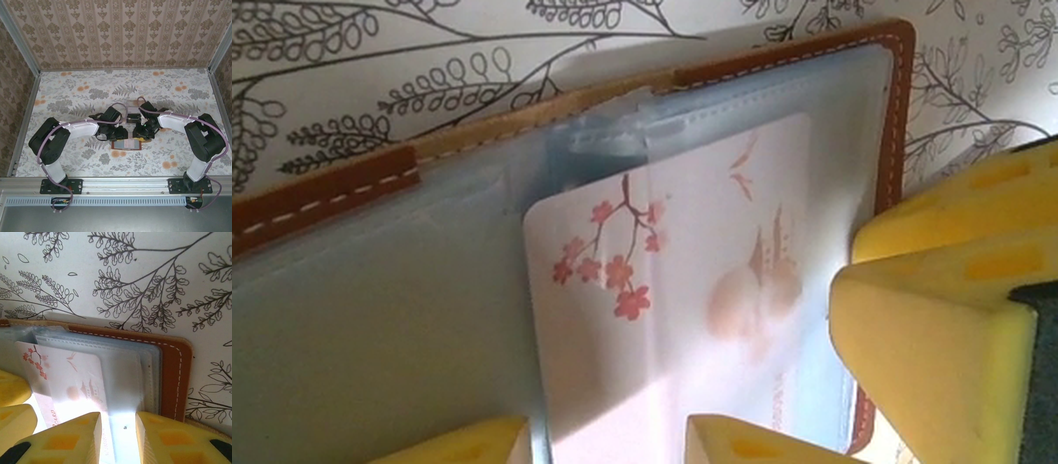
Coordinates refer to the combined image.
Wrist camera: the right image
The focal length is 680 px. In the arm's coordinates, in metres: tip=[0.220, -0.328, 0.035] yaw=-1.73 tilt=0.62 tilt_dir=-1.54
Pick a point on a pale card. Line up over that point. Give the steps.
Pale card: at (678, 283)
Where the gripper would land: (581, 419)
Offset right in the picture ≈ 0.019 m
Offset up in the picture ≈ 0.016 m
Picture right, in the arm's axes = (cos(yaw), sin(yaw)) = (cos(-1.73), sin(-1.73)) = (-0.159, -0.987)
Picture up, in the arm's axes = (-sin(yaw), cos(yaw)) = (0.987, -0.159)
Move = offset right × picture right + offset up × picture up = 0.019 × (-0.159, -0.987) + 0.016 × (0.987, -0.159) = (0.013, -0.021) m
Target = tip + move = (0.220, -0.328) + (0.013, -0.021) = (0.233, -0.349) m
Distance to move = √(0.013² + (-0.021)²) = 0.025 m
Already lined up (within 0.02 m)? 0.025 ≥ 0.02, so no
